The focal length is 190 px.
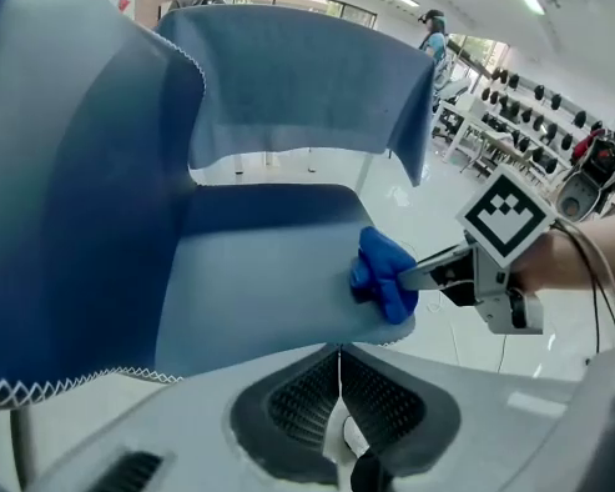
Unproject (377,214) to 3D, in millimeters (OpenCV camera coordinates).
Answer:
(427, -201, 1098)

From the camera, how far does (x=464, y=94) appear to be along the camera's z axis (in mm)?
1665

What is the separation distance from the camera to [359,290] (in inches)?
10.92

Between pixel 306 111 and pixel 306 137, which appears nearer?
pixel 306 111

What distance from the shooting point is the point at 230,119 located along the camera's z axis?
0.398 meters

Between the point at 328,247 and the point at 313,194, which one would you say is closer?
the point at 328,247

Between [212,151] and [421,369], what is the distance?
1.788 ft

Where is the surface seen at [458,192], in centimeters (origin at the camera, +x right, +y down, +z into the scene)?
(153.4, -57.2, 153.3)

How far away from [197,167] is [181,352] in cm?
38.9

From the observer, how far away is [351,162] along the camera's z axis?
5.025 ft

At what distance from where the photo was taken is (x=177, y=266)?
0.901 feet

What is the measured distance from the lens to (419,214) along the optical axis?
1.168 metres

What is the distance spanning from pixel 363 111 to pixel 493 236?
0.463 metres

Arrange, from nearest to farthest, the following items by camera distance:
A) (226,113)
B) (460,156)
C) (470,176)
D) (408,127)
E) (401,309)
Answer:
(401,309), (226,113), (408,127), (470,176), (460,156)

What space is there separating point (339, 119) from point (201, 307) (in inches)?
19.91

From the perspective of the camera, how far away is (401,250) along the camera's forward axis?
0.252 meters

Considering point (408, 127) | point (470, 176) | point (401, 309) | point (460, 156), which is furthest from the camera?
point (460, 156)

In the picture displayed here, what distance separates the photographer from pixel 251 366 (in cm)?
8.0

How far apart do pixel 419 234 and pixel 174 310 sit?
1190 mm

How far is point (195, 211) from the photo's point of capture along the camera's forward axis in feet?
1.156

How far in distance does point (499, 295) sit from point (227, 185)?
0.511m

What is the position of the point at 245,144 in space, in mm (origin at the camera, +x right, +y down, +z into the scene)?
(-166, -261, 454)
